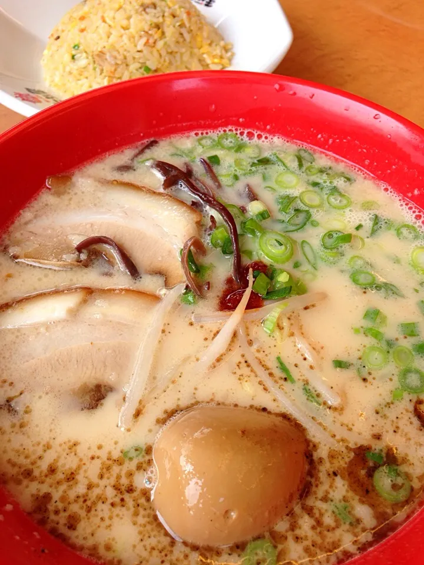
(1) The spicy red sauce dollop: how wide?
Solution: About 21 millimeters.
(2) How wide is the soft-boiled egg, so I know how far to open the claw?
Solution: About 47 millimeters.
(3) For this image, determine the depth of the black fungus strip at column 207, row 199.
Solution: About 253 millimeters.
